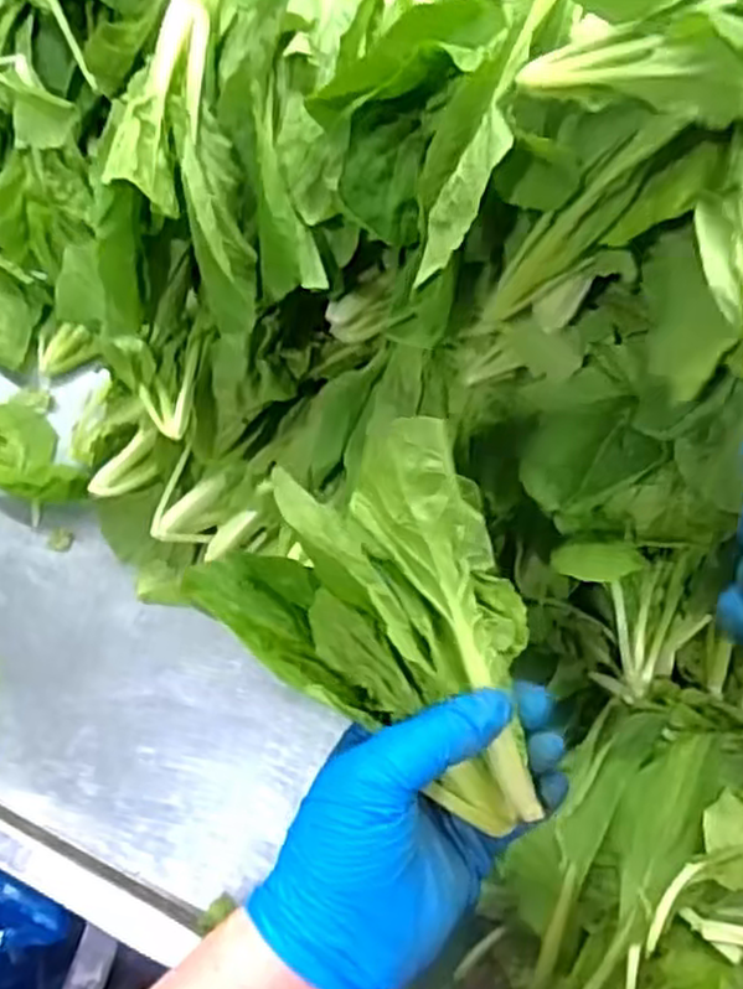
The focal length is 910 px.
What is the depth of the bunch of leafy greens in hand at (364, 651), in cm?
36.8
